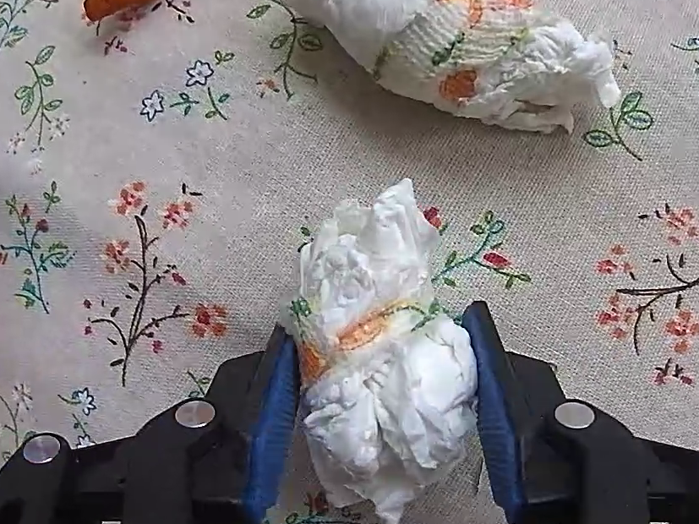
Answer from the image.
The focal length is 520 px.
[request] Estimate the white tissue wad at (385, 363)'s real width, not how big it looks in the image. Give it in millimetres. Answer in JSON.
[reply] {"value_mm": 34}
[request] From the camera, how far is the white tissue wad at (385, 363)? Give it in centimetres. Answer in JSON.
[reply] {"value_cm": 9.5}
